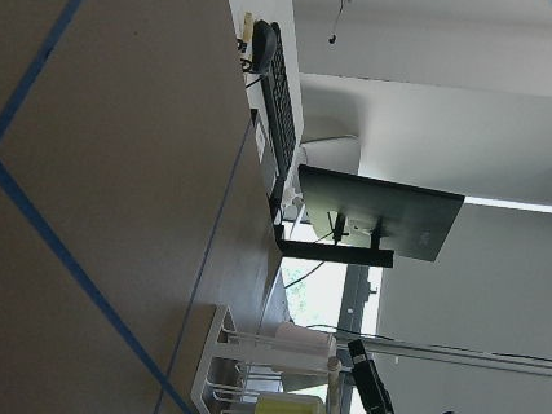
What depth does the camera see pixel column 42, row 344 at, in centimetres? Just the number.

42.3

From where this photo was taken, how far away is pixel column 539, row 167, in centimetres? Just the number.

269.3

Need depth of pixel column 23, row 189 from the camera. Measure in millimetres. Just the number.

384

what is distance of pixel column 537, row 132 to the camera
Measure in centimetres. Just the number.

249.5

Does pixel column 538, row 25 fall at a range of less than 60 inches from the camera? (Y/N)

N

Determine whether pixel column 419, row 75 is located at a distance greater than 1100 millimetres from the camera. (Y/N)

Y

